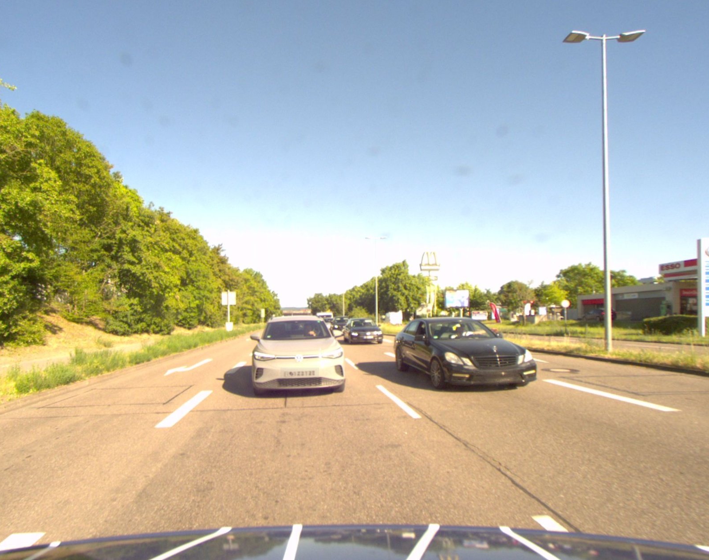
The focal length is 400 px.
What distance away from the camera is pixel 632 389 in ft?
30.3

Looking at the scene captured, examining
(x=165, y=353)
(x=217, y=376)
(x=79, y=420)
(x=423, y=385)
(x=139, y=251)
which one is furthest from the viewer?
(x=139, y=251)

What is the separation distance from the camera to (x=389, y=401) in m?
7.85

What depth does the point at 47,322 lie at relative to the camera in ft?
60.7

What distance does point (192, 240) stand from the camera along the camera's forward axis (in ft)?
124

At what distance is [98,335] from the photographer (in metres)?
20.6

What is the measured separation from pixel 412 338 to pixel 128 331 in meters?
19.4

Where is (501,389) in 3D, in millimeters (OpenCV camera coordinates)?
(3093, 2403, 9129)

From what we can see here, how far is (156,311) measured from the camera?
2694 centimetres

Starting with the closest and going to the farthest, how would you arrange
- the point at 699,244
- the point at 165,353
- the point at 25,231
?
the point at 25,231 < the point at 165,353 < the point at 699,244

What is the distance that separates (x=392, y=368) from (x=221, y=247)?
46.7 meters

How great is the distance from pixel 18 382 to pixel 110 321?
16609 millimetres

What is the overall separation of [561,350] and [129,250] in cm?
2195

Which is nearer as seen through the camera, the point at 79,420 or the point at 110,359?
the point at 79,420

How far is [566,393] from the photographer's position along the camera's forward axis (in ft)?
28.2

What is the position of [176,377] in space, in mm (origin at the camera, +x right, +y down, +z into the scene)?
(-5414, 2934, 11278)

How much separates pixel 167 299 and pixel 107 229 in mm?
6278

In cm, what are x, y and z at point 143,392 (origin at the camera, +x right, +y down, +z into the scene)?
(-521, 273, 900)

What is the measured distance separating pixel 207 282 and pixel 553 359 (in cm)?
3238

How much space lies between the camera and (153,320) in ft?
86.7

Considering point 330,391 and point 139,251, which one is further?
point 139,251

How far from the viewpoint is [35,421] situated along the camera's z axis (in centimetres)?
630
